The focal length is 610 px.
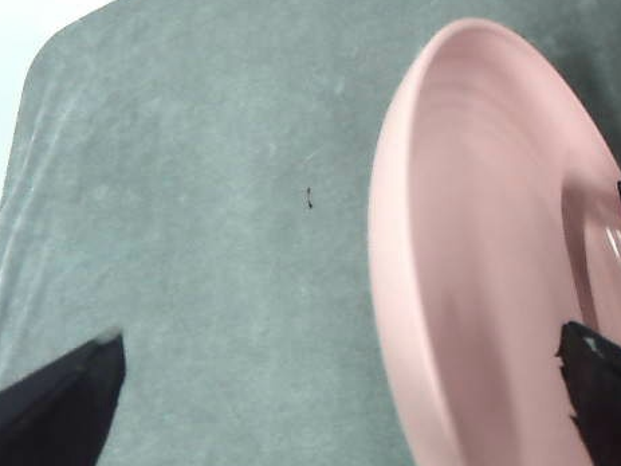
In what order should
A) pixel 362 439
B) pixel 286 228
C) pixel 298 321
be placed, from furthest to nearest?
pixel 286 228, pixel 298 321, pixel 362 439

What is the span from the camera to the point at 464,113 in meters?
0.204

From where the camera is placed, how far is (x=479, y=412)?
145 millimetres

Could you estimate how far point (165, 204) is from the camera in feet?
1.621

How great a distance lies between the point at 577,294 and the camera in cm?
24.3

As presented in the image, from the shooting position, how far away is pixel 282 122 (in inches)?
17.78

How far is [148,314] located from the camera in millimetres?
464

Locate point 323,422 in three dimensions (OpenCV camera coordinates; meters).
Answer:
(0.008, 0.108, 0.358)

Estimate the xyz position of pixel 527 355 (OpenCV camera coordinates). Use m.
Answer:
(0.068, 0.038, 0.189)

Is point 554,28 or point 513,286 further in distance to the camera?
point 554,28

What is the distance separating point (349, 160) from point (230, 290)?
0.122 meters

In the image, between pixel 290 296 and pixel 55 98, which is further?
pixel 55 98

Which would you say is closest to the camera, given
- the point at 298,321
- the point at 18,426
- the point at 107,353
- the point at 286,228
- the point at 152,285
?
the point at 18,426

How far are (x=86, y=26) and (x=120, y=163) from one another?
20.8 cm

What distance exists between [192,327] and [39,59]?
419 millimetres

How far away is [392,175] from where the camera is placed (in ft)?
0.491

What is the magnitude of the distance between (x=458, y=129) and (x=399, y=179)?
63mm

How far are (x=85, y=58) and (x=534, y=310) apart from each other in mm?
566

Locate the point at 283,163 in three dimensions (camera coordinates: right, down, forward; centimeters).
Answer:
(-1.9, -5.0, 43.8)

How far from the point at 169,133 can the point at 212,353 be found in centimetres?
20.1

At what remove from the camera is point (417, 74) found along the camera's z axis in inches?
6.57

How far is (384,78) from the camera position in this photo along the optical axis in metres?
0.411
